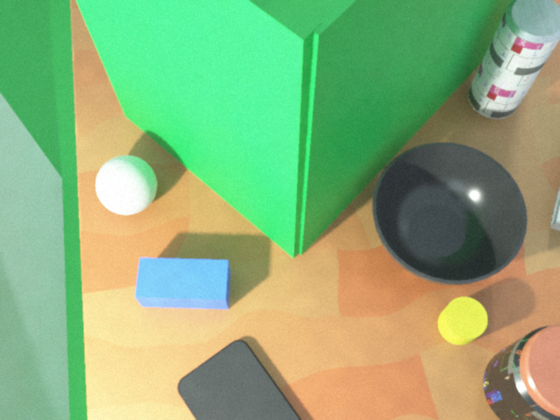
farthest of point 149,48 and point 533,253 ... Point 533,253.
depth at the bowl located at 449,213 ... 63.4 centimetres.
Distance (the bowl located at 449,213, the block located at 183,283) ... 26.4 centimetres.
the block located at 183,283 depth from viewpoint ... 57.7 centimetres.
